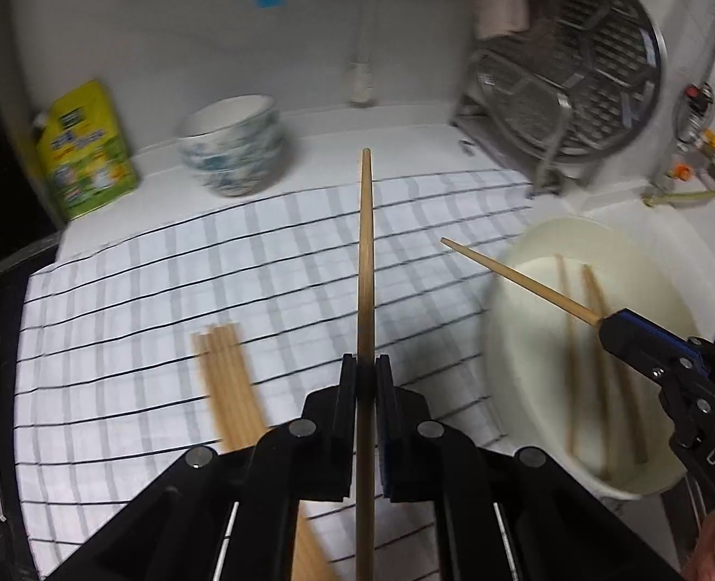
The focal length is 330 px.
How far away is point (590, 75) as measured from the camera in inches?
10.65

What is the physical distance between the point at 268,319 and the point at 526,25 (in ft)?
1.691

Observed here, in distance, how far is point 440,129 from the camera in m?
0.518

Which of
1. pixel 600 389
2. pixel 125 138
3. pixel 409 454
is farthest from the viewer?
pixel 125 138

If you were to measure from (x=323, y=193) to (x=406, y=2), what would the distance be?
1.028 ft

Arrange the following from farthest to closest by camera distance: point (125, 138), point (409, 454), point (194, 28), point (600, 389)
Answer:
1. point (125, 138)
2. point (194, 28)
3. point (600, 389)
4. point (409, 454)

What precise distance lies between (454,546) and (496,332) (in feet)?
0.661

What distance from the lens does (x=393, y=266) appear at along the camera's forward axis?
33.6cm

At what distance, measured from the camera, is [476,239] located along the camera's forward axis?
36.7cm

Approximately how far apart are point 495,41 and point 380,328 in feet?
1.529

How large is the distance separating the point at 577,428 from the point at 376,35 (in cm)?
53.0

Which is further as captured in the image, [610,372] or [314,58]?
[314,58]

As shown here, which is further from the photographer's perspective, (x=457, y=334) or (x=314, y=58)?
(x=314, y=58)

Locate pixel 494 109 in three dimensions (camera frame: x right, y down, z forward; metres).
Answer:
(0.214, -0.282, 0.431)

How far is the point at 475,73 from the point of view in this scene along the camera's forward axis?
0.430 m

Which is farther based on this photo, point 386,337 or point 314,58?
point 314,58

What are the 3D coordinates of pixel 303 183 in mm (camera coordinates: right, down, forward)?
(-69, -136, 401)

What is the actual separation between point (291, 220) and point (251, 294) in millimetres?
96

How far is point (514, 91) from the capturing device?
1.262 ft

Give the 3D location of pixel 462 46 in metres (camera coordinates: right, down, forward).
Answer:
(0.171, -0.399, 0.416)

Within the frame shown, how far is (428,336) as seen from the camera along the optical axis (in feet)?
0.966

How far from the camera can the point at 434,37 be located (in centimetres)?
39.0

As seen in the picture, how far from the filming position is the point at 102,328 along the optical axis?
0.858ft
